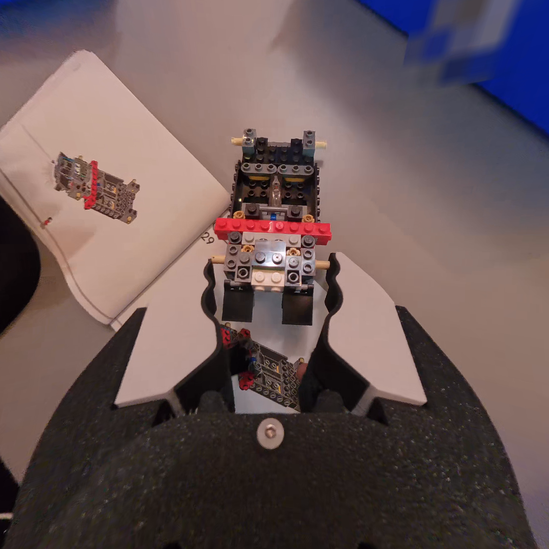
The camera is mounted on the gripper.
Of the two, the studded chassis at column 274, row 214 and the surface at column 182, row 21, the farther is the surface at column 182, row 21.
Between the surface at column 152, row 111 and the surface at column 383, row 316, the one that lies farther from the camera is the surface at column 152, row 111.
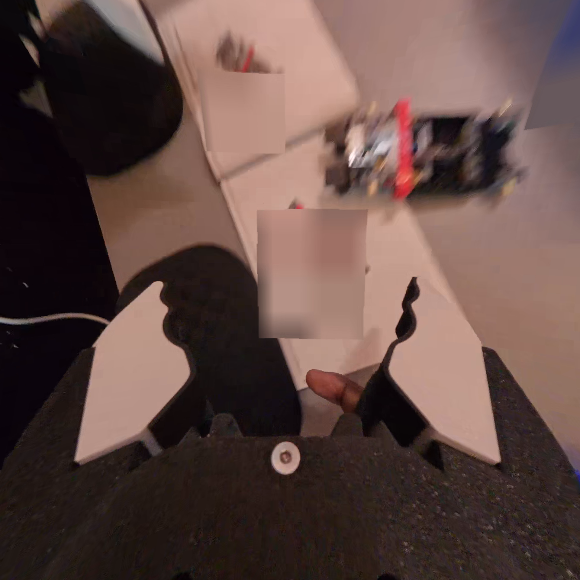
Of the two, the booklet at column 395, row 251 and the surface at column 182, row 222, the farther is the surface at column 182, row 222.
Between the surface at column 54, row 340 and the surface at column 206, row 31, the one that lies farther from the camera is the surface at column 206, row 31.
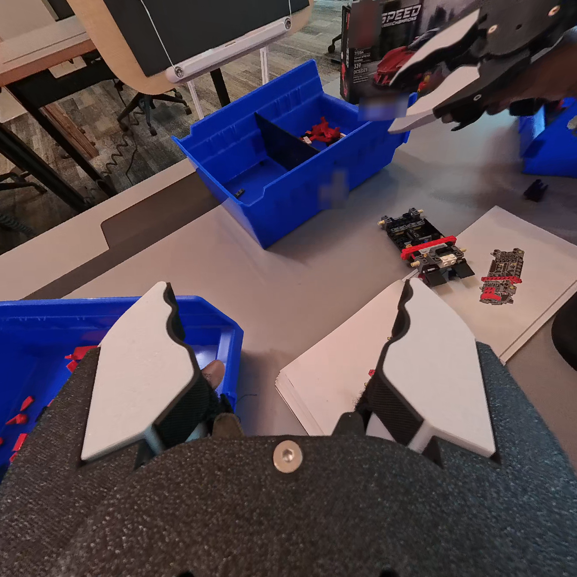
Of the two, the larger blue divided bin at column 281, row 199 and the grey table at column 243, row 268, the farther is the grey table.
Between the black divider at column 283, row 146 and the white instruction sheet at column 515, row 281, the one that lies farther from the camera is the black divider.
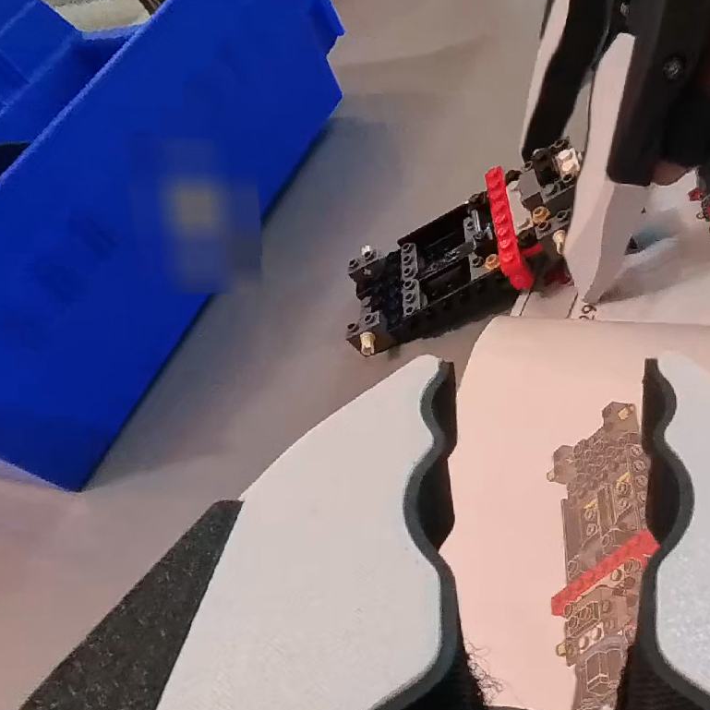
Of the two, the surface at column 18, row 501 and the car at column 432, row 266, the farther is the surface at column 18, row 501.
